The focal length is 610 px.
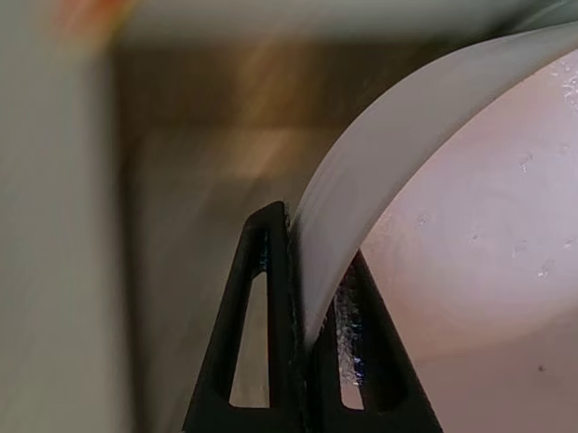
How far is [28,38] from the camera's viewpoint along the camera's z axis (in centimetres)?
33.7

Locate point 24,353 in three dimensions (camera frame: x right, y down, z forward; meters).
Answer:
(-0.139, 0.072, 0.303)

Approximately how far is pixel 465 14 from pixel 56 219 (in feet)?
0.977

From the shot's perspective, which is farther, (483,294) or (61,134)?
(61,134)

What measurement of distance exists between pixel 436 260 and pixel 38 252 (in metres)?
0.219

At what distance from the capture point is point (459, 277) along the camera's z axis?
0.190 m

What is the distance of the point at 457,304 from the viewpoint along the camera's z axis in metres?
0.194

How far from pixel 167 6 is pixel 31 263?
17.6 centimetres

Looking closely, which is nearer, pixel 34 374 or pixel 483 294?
pixel 483 294

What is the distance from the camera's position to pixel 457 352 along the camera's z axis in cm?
20.1

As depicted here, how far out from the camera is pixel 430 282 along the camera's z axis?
188 millimetres

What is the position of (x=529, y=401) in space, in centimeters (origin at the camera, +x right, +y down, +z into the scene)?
(7.6, 5.9, 19.5)

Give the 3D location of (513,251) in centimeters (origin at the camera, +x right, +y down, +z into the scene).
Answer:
(6.7, 1.1, 18.9)

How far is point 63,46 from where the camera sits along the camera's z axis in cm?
34.2

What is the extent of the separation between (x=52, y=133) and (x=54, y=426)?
160 mm

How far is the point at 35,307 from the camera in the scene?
1.011ft

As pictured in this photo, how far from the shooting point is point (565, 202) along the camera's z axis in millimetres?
183

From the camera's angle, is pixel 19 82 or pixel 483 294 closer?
pixel 483 294

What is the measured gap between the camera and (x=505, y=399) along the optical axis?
196 mm

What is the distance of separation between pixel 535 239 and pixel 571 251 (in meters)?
0.013

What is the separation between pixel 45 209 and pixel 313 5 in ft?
0.700
